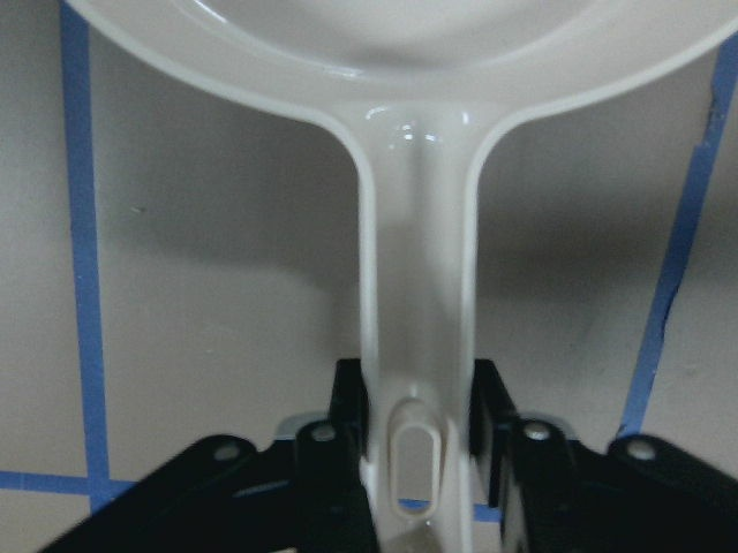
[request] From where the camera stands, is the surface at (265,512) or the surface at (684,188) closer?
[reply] the surface at (265,512)
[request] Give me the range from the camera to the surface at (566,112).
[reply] 19.9cm
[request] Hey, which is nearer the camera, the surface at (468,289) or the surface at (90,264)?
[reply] the surface at (468,289)
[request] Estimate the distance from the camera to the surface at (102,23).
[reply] 13.0cm
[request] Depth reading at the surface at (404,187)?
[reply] 15.4cm
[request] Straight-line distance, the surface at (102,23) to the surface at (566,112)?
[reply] 15.4cm
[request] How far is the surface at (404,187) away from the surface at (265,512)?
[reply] 9.3cm
